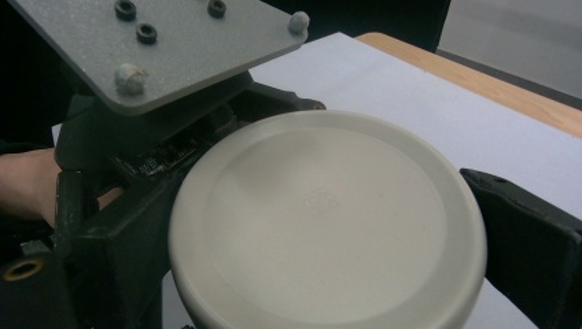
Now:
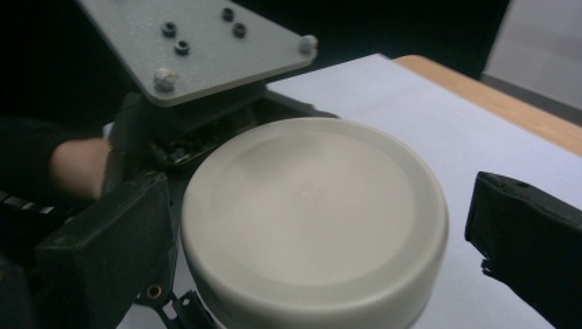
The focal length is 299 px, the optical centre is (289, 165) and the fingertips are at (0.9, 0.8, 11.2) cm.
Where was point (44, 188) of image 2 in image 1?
out of view
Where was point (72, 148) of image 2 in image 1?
[9, 163]
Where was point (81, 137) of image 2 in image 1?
[19, 151]
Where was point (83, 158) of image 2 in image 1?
[24, 174]
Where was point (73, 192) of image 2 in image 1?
[16, 214]
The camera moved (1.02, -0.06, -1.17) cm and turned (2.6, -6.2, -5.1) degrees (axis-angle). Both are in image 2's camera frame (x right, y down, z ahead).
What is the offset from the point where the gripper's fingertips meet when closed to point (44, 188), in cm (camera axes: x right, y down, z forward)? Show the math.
In image 1: out of view, so can't triangulate
Estimated depth ≈ 20.5 cm
Right of the camera ≈ -17.0 cm
Down from the camera ≈ 1.6 cm
Offset = (right, down, depth) − fingertips = (-17.0, 1.6, 20.5) − (0.9, 0.8, 11.2) = (-17.9, 0.8, 9.3) cm
If I closed now, would that point be between the fingertips? no
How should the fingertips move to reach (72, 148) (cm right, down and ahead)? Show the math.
In image 1: (9, 163)
Lens distortion: small
With the camera's turn undone = (9, 163) rotated by (-2.6, 6.2, 5.1) degrees = (65, 155)
Shift in x = 65 − 72 = -7 px, too small to triangulate
Estimated depth ≈ 20.4 cm
Right of the camera ≈ -15.0 cm
Down from the camera ≈ -1.1 cm
Offset = (right, down, depth) − fingertips = (-15.0, -1.1, 20.4) − (0.9, 0.8, 11.2) = (-15.9, -1.9, 9.2) cm
If I closed now, would that point be between the fingertips? no
